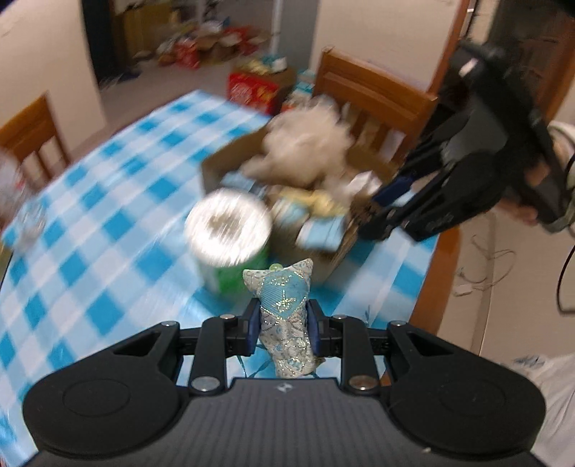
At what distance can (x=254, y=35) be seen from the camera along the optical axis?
2921 mm

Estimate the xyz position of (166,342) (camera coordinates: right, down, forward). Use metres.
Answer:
(-0.038, 0.033, 0.077)

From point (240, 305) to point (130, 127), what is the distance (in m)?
0.553

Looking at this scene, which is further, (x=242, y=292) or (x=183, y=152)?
(x=183, y=152)

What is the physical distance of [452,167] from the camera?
0.164 m

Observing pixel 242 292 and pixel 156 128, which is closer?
pixel 242 292

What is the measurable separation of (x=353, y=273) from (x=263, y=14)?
15.243 feet

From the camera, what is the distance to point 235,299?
0.356 meters

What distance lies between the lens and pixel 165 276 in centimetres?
36.3

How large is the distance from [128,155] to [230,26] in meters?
4.524

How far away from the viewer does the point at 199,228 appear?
0.296m

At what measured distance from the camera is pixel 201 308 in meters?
0.344

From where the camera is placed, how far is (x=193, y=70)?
100.16 inches

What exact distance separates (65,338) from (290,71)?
205.2 cm

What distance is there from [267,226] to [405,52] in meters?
1.700

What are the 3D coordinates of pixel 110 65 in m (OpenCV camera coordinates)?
(-2.468, -2.492, 2.565)

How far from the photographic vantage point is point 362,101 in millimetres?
726

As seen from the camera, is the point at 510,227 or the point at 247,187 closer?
the point at 247,187

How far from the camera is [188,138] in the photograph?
545 mm

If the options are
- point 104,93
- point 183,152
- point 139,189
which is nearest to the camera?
point 139,189

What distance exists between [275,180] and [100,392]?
42.2cm

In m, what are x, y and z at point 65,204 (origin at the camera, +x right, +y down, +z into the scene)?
(-0.453, -0.076, 0.413)

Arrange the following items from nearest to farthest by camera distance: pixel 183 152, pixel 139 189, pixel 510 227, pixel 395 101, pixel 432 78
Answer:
pixel 139 189, pixel 183 152, pixel 395 101, pixel 432 78, pixel 510 227
